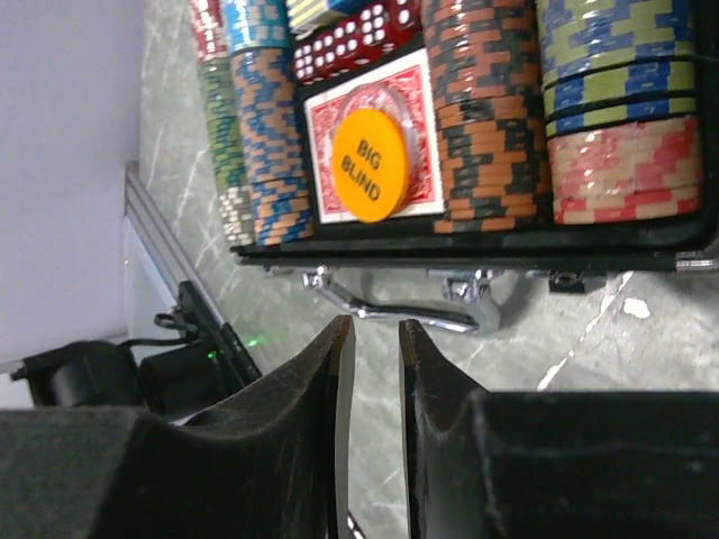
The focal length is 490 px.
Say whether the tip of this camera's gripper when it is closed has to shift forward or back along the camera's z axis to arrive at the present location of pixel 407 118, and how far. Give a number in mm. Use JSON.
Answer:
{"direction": "forward", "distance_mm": 48}

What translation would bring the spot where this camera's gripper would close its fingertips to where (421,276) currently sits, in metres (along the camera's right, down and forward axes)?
(0.027, -0.014, 0.097)

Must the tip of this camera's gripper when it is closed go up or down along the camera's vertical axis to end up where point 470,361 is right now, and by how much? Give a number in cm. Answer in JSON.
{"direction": "down", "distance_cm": 2.6}

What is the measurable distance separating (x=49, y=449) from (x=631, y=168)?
0.418 ft

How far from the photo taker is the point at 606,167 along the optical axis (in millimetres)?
120

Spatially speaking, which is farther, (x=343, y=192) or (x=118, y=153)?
(x=118, y=153)

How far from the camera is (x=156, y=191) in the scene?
21.72 inches

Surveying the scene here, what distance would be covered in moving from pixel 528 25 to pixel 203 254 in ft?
1.27

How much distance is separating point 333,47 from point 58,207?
0.49 m

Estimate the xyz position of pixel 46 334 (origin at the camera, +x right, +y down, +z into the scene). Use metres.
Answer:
(-0.423, 0.087, 0.689)

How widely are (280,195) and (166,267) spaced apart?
341 mm

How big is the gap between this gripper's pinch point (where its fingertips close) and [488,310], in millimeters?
64

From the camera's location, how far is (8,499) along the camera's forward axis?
3.1 cm

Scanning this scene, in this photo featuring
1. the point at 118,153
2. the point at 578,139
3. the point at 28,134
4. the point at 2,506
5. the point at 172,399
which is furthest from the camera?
the point at 118,153

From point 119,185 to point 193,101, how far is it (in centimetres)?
24.0

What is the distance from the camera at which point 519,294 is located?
203 mm

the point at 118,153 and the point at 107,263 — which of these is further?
the point at 107,263

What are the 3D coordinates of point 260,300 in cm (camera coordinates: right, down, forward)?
(-7.9, 2.5, 39.7)

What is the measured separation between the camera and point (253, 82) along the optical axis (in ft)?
0.84

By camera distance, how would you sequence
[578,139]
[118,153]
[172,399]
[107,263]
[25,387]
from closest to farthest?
1. [578,139]
2. [25,387]
3. [172,399]
4. [118,153]
5. [107,263]

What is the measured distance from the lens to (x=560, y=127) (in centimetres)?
13.0

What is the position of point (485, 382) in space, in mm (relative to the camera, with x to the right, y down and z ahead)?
(60, 53, 226)

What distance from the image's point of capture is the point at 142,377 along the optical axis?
16.42 inches

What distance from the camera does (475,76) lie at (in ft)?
0.49

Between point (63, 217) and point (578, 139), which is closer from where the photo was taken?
point (578, 139)

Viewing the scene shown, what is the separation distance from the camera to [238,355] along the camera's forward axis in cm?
44.2

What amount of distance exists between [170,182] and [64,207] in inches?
6.75
